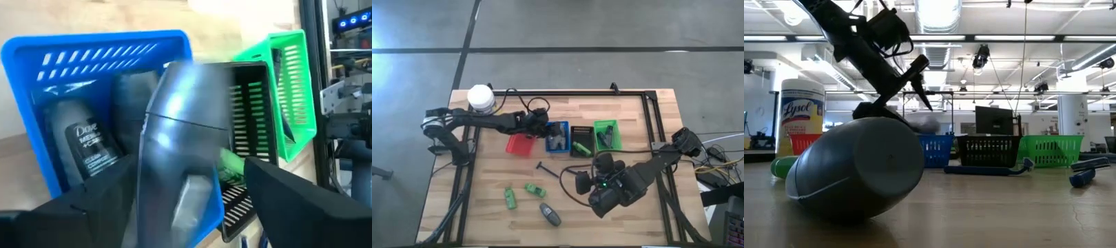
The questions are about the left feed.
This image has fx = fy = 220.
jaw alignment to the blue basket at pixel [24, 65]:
left 8 centimetres; up 5 centimetres
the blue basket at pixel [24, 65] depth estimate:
11 centimetres
